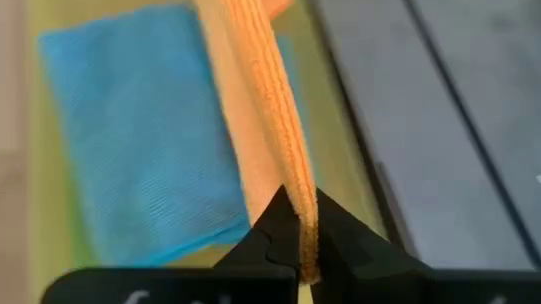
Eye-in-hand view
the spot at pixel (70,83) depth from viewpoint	17.1cm
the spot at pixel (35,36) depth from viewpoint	24.2cm
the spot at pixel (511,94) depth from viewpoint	163.6cm
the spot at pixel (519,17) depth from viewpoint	185.2cm
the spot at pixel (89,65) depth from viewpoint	17.6cm
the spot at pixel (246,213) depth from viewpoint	16.9cm
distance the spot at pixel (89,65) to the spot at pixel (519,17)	236.1cm
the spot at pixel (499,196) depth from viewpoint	140.6cm
